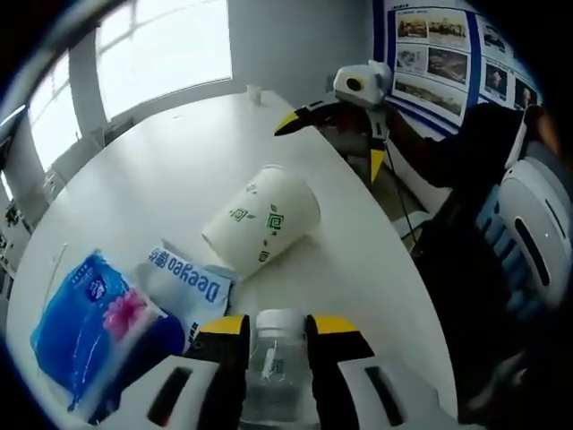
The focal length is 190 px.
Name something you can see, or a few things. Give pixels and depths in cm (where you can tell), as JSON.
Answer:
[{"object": "blue tissue pack", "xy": [94, 313]}, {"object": "white-blue packet", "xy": [190, 285], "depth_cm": 13.4}, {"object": "white paper cup", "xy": [262, 226], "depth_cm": 13.4}, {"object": "small white cup", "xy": [254, 90], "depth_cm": 73.4}, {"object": "white table", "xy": [170, 170], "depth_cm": 31.7}, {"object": "clear plastic bottle", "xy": [274, 362]}]

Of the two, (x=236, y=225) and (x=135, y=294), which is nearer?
(x=135, y=294)

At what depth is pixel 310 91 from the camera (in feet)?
5.53

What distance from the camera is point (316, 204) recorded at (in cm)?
15.2

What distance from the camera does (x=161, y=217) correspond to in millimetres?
223

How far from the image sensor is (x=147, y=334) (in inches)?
3.35

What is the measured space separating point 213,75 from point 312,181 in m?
2.13

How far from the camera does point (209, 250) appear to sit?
0.19 m

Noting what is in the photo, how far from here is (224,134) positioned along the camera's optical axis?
0.43 m

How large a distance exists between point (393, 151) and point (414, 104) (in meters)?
0.56

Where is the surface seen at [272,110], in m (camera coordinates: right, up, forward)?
(-0.044, 0.438, 0.616)

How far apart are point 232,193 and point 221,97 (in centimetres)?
138.3

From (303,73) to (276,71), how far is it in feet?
0.94

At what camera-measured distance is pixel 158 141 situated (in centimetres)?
48.0

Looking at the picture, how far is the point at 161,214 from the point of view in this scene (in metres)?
0.23

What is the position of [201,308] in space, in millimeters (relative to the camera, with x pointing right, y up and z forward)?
(-63, -62, 126)

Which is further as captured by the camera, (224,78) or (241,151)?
(224,78)

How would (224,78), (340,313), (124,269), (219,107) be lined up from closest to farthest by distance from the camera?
1. (340,313)
2. (124,269)
3. (219,107)
4. (224,78)
